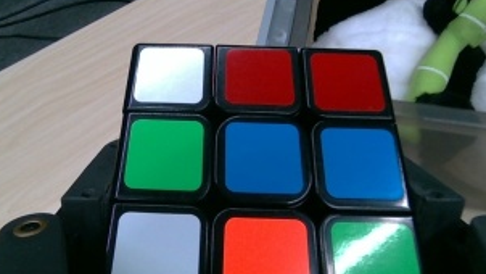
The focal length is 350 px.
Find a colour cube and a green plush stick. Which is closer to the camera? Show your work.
Colour cube: at (263, 231), depth ~ 6.9 cm
Green plush stick: at (464, 34), depth ~ 21.5 cm
Comparison: 6.9 < 21.5
Closer to the camera: colour cube
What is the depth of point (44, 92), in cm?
38.7
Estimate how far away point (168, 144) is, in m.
0.08
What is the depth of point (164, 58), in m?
0.09
